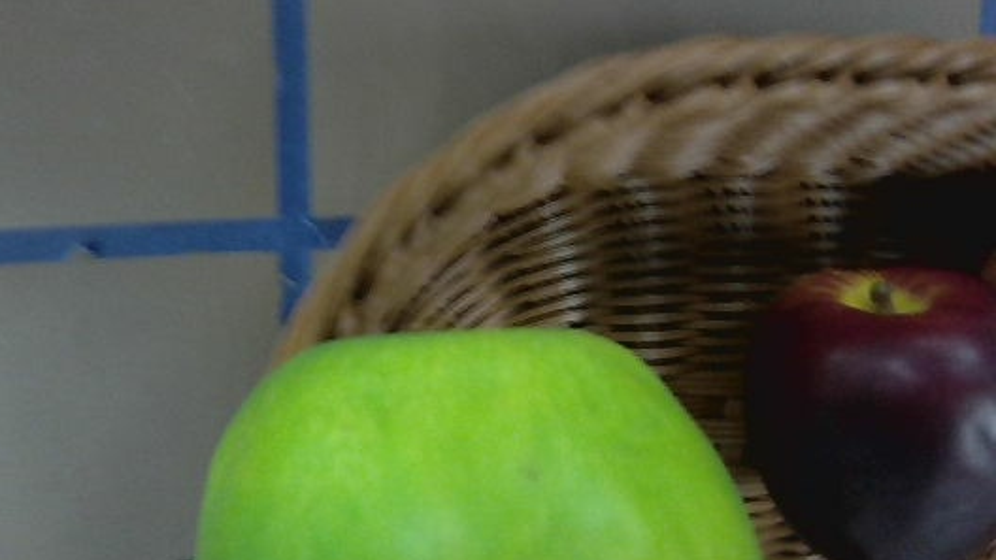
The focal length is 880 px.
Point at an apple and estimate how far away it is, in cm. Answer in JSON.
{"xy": [461, 523], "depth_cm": 13.3}
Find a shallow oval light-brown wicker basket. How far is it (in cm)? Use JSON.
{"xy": [638, 200], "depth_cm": 25.6}
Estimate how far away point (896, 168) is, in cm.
25.8
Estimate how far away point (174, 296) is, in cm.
25.7
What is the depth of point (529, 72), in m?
0.267
